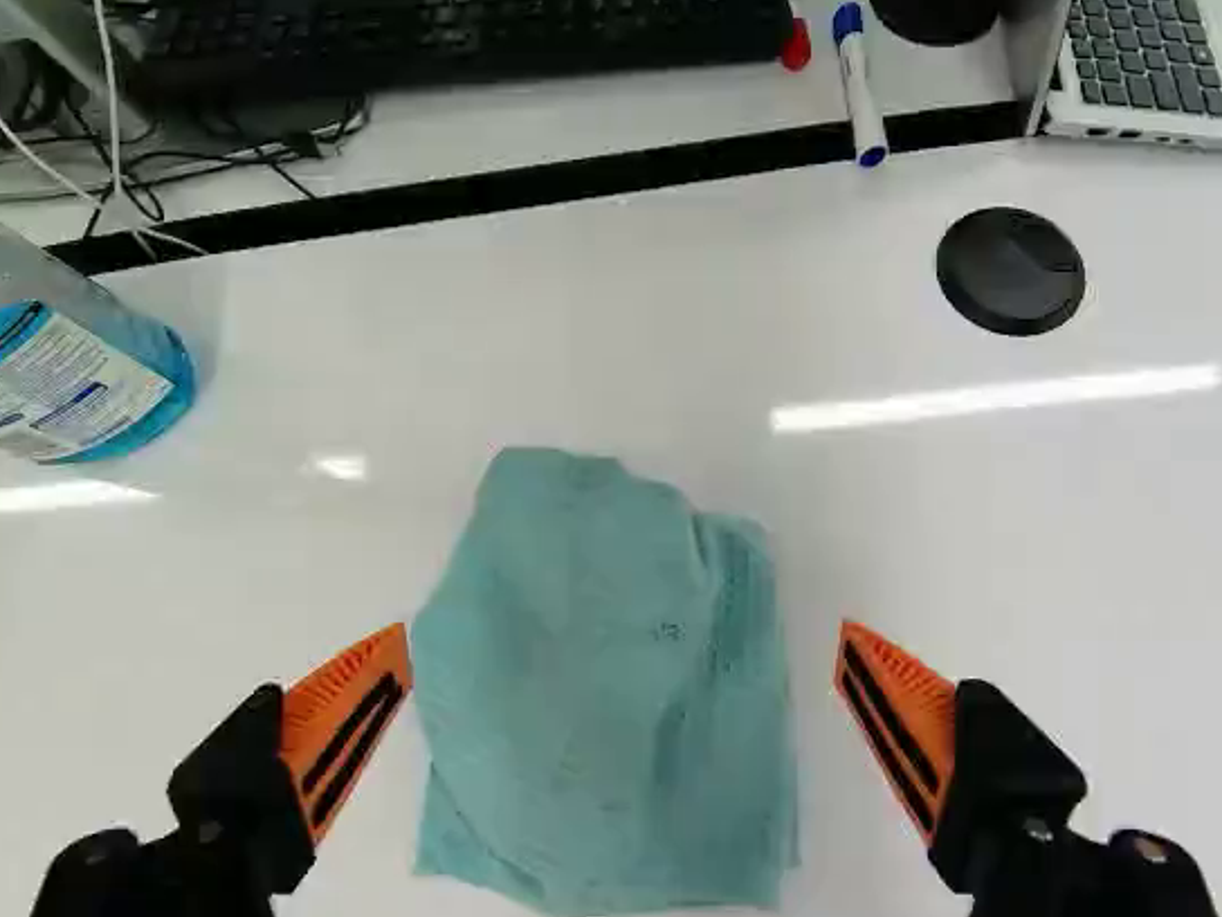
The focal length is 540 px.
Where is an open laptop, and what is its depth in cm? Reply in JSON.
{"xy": [1153, 46], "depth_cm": 33.9}
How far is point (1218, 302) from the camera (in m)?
0.322
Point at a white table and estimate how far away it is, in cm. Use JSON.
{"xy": [1135, 610], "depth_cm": 29.0}
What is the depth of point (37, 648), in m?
0.314
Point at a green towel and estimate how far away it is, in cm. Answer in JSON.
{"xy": [607, 702], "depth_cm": 25.7}
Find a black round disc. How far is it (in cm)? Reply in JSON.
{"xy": [1011, 268], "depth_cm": 33.1}
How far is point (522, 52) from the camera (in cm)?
35.1
